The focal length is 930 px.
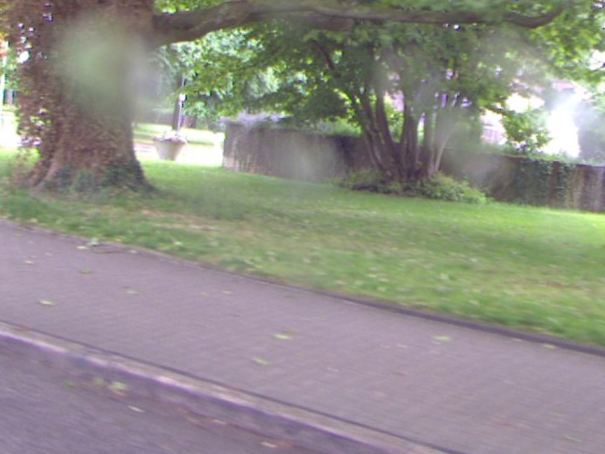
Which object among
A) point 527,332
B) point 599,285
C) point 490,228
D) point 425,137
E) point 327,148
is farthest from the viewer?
point 327,148

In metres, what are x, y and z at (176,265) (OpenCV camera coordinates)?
(-1.26, 0.37, 9.45)

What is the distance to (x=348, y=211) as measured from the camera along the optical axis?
17529 millimetres

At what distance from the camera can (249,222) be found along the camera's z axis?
1307cm

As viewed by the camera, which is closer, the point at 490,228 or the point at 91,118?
the point at 91,118

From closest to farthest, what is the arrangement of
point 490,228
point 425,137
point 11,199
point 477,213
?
point 11,199
point 490,228
point 477,213
point 425,137

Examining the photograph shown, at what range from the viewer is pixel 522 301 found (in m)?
8.42

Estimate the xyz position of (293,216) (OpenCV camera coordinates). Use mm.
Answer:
(-139, -179, 14629)

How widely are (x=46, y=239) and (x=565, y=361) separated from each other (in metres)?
5.95

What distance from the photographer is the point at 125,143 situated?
13214mm

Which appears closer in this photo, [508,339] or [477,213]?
[508,339]

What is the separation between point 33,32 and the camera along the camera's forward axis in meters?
12.2

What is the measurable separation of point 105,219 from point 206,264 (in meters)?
2.29

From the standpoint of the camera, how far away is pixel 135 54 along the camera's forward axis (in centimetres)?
1316

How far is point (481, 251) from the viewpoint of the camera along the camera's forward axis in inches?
499

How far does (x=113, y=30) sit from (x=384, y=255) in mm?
4931

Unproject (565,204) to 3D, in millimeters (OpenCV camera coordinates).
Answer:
(7337, -618, 25526)

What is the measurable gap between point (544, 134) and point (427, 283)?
761 inches

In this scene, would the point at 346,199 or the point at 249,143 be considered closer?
the point at 346,199

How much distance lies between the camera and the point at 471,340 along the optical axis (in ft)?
24.5

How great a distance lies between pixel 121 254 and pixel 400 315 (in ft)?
10.6

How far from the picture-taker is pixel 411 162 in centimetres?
2607

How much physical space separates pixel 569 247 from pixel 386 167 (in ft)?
36.7
